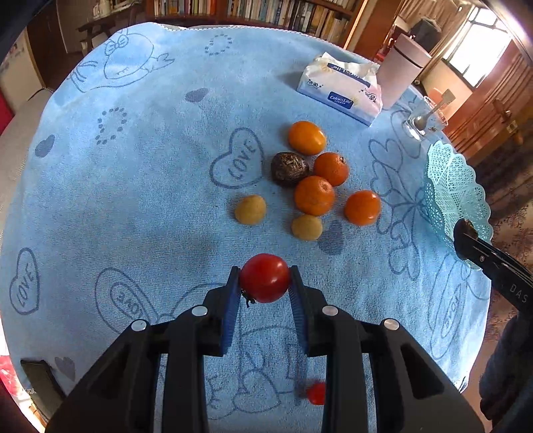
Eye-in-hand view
Prompt: Does the blue cloth at (133, 200) appear somewhere other than left of the photo's centre?
Response: No.

Prompt: Is a leftward sweep from the image centre the one that risks meeting the blue cloth at (133, 200)?
Response: Yes.

